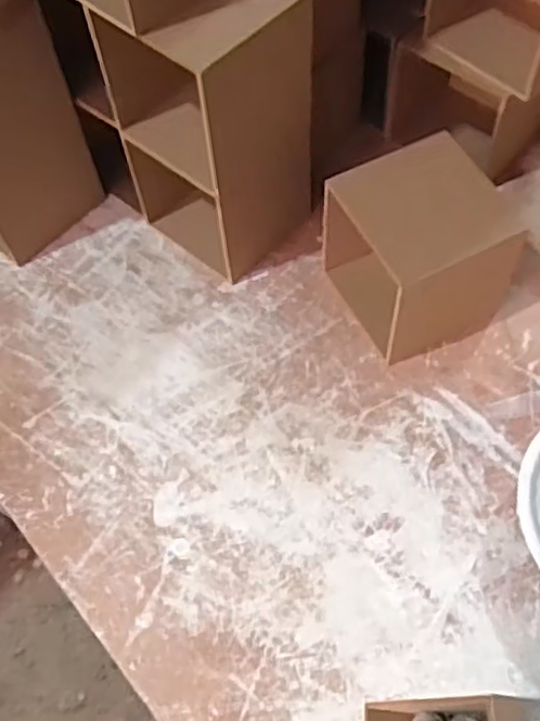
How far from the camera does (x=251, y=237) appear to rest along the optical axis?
23.79 inches

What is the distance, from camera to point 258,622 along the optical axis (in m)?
0.480

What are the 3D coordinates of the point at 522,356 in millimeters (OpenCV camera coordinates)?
(207, -4, 575)

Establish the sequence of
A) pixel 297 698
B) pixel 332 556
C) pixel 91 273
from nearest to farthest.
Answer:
pixel 297 698 < pixel 332 556 < pixel 91 273

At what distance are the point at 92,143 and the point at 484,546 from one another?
467 millimetres

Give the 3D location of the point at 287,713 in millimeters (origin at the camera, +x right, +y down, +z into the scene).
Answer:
(12, 230, 452)

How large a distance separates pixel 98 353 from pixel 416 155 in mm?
304

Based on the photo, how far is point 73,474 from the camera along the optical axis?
54.3 centimetres

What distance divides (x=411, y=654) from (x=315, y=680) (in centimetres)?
6.7

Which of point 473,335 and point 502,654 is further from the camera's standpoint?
point 473,335

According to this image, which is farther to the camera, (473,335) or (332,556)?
(473,335)

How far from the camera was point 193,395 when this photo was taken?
0.573 metres

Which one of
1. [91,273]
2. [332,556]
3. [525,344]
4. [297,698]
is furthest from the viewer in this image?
[91,273]

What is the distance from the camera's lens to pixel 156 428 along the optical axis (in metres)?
0.559

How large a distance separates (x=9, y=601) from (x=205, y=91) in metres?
1.009

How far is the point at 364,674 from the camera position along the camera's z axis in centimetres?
45.9

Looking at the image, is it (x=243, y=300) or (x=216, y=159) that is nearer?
(x=216, y=159)

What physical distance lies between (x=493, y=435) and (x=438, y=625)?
0.152 m

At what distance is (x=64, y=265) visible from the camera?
2.128ft

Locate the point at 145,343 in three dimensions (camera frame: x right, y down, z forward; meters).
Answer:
(-0.105, -0.015, 0.600)

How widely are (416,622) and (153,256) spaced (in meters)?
0.384

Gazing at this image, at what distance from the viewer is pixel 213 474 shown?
0.536m

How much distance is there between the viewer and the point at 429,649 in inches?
18.36
